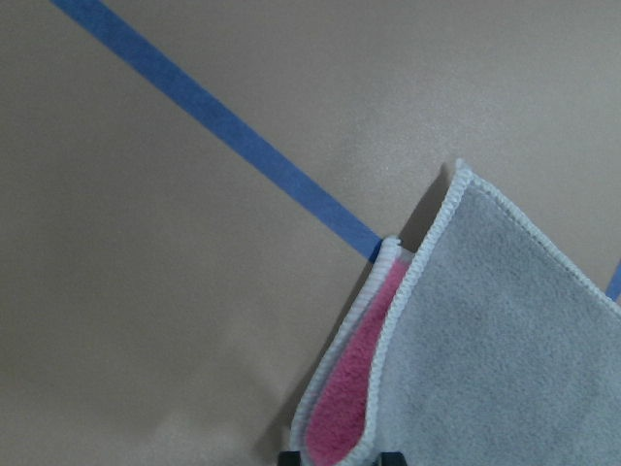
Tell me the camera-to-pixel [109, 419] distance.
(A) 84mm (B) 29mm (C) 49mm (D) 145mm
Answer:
(D) 145mm
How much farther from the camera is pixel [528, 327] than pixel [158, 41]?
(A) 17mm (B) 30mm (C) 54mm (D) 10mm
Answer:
(C) 54mm
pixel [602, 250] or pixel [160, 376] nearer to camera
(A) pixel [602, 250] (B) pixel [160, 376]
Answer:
(B) pixel [160, 376]
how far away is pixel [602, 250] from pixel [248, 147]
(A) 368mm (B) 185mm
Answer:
(B) 185mm
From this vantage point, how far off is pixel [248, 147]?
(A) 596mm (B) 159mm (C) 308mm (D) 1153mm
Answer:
(B) 159mm
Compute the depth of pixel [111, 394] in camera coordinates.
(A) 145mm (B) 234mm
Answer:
(A) 145mm
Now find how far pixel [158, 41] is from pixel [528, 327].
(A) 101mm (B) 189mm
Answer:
(B) 189mm
